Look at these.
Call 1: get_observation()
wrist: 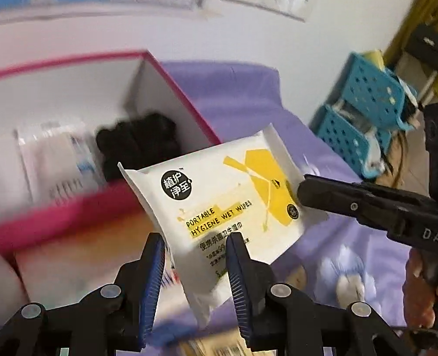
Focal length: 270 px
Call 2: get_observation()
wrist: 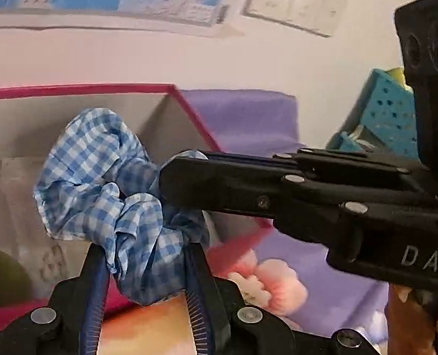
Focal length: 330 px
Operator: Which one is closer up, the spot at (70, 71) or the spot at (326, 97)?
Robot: the spot at (70, 71)
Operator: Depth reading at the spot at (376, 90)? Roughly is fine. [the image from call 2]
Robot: 82 centimeters
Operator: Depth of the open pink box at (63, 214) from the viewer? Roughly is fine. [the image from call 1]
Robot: 16 centimeters
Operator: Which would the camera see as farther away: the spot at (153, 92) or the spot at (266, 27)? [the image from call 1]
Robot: the spot at (266, 27)
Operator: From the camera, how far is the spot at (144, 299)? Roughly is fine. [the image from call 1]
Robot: 8 centimeters
